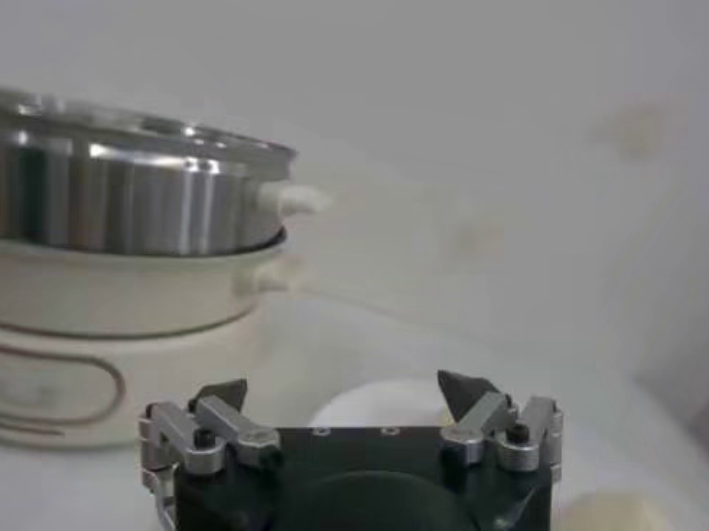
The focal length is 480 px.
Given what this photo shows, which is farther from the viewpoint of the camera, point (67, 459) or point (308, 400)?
point (308, 400)

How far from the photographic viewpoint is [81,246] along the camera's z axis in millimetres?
247

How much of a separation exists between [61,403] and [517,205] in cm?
57.0

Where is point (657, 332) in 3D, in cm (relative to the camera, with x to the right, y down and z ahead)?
(39.8, 8.9, 64.8)

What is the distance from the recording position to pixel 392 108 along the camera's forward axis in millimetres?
661

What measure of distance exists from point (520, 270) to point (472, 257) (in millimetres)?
65

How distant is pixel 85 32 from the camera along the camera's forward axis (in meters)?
0.71

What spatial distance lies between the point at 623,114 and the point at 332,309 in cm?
44.8

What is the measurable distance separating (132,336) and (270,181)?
13.5cm

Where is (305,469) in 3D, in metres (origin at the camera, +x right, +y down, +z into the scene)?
(-0.015, 0.062, 0.142)

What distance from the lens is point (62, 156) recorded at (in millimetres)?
233

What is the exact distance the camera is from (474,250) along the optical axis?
0.67 metres

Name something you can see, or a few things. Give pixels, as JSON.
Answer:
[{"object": "baozi", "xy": [614, 514]}]

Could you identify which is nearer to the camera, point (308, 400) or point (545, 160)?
point (308, 400)

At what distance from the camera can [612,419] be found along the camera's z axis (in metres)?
0.56

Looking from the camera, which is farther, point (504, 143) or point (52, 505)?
point (504, 143)

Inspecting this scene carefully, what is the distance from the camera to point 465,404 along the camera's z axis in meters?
0.19

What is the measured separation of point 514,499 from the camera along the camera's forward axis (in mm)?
134
